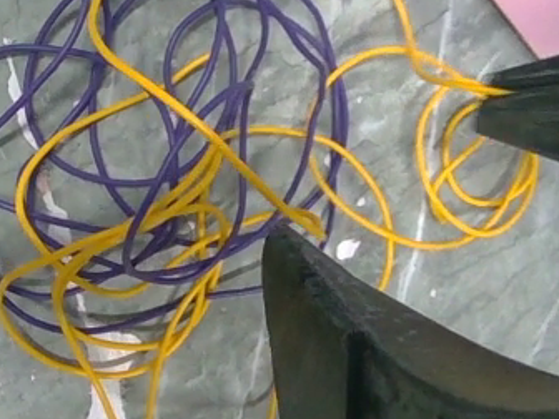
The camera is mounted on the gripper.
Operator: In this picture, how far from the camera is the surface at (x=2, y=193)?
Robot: Close to 18.0cm.
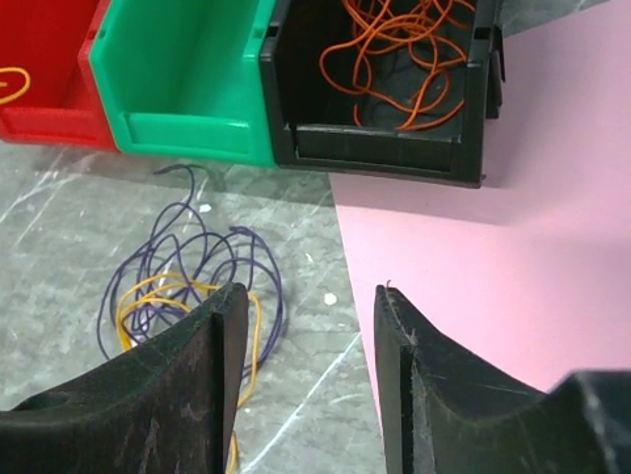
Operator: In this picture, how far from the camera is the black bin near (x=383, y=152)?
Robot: Close to 30.9cm.
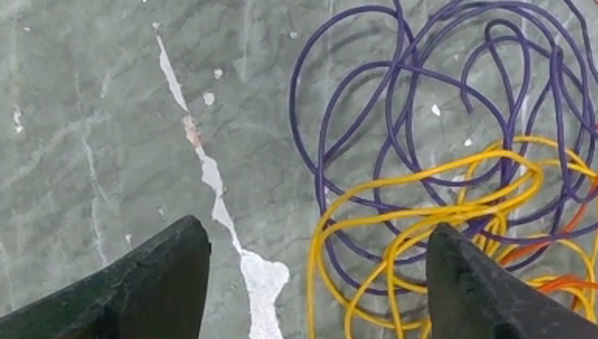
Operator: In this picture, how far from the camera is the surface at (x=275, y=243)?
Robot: Close to 23.2cm.
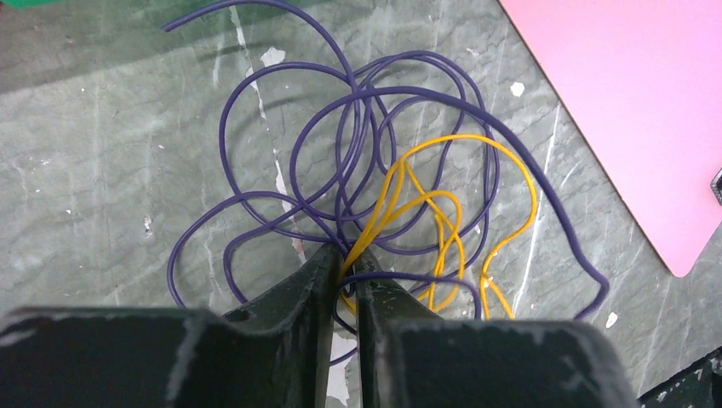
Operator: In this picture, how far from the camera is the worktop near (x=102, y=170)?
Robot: Close to 12.0cm.
